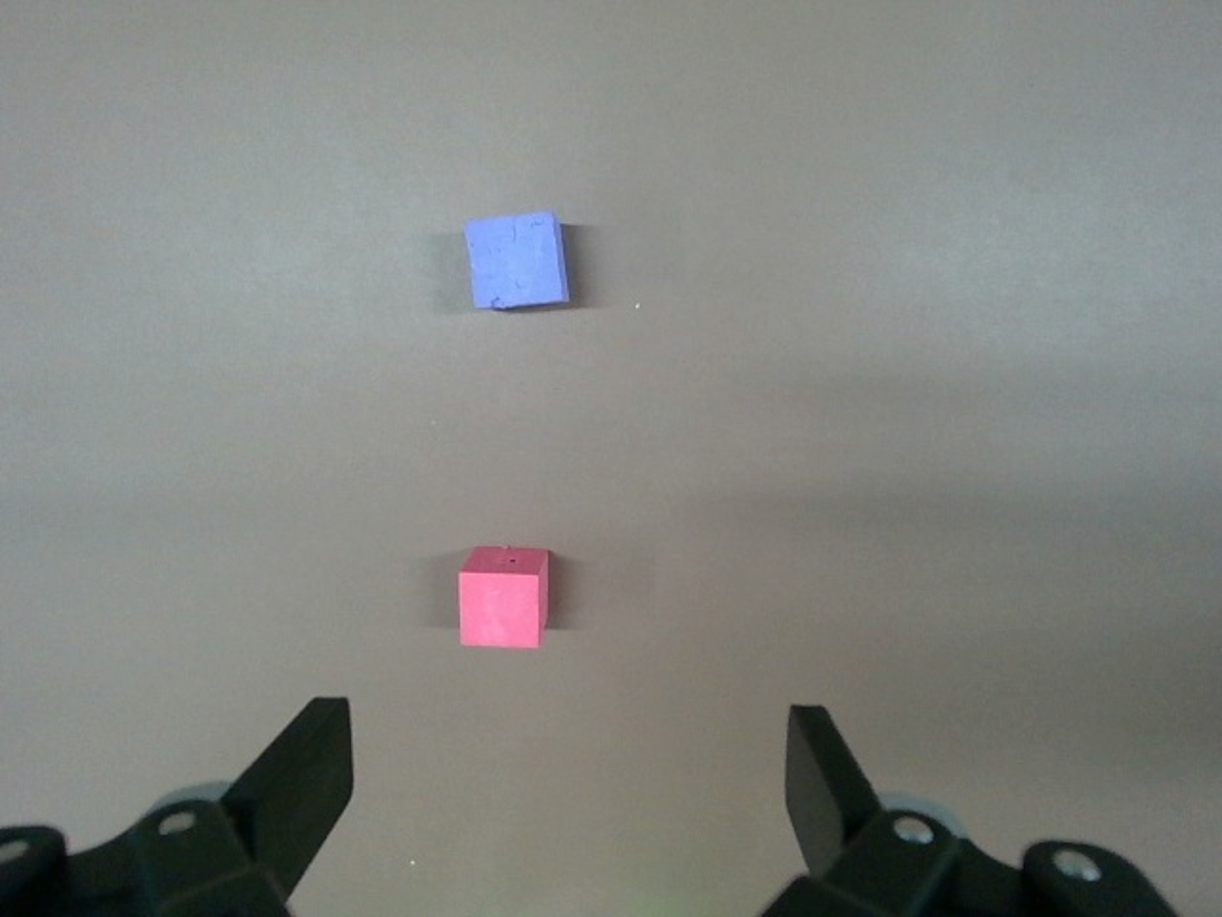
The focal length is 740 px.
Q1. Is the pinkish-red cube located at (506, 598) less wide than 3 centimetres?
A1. no

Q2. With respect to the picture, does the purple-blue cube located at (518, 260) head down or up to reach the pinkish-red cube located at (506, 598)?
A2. down

